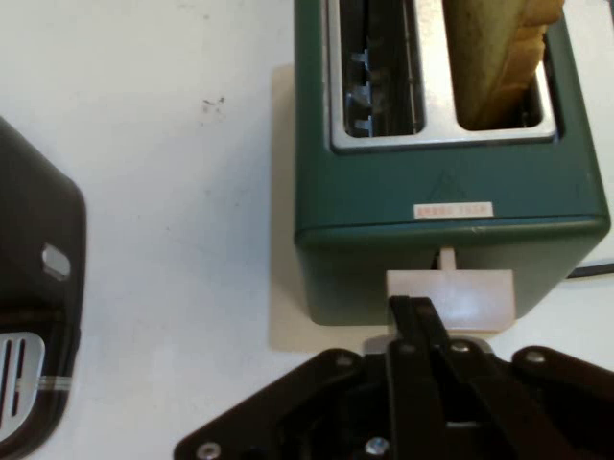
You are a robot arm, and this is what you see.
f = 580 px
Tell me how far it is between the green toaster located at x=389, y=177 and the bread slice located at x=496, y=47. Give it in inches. 3.0
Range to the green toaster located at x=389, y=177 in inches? 9.4
